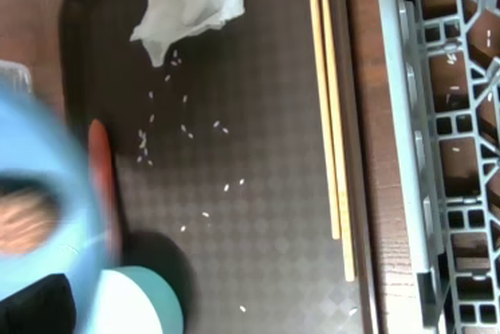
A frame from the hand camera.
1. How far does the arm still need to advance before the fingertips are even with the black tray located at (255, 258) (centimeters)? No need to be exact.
Estimated 23 centimeters.
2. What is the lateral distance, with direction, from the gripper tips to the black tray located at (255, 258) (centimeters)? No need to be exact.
Estimate: 4 centimeters to the left.
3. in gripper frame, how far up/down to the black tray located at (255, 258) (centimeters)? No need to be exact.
Shift 17 centimeters down.
